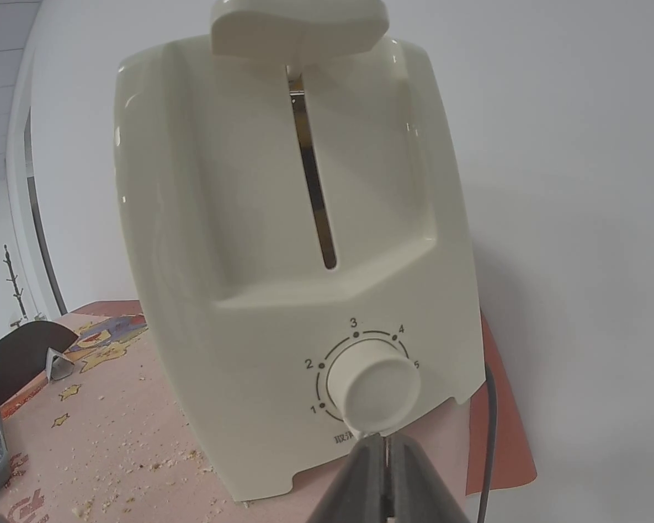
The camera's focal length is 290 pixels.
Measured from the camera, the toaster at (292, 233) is 85 mm away.
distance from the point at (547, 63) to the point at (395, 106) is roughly 203 mm
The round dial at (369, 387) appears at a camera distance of 78 mm.
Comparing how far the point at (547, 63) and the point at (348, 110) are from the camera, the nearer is the point at (348, 110).
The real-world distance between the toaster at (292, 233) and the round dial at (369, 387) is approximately 50 mm.
